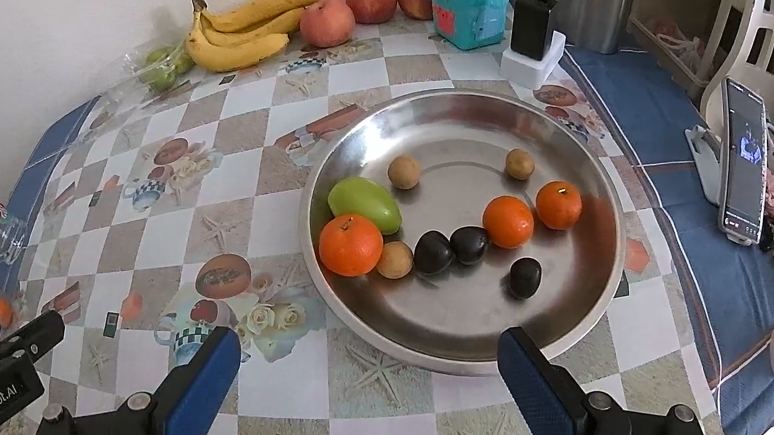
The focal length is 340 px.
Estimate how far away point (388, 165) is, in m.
0.283
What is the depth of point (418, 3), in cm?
38.8
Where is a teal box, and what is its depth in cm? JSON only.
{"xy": [470, 9], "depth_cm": 30.8}
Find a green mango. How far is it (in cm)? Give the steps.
Pixel: (365, 205)
Opposite edges: (330, 190), (401, 216)
Size in the image = √((401 − 330)² + (216 − 190)²) = 76 px
Real size ≈ 5.4 cm
Depth = focal length × real size ÷ size in the image = 340 × 5.4 ÷ 76 = 24.2 cm
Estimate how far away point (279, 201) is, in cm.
28.7
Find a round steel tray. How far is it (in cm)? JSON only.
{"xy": [578, 310], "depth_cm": 18.2}
